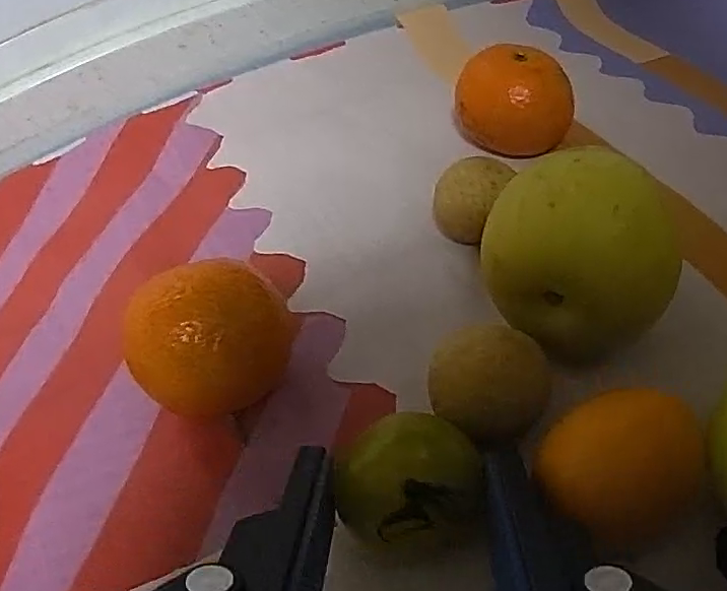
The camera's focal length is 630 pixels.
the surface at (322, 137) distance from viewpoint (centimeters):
22.8
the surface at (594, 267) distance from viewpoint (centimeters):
12.4
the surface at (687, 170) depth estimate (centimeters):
19.7
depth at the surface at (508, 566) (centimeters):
8.8
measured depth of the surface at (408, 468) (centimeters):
11.2
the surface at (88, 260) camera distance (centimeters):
19.8
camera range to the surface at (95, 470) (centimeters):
14.4
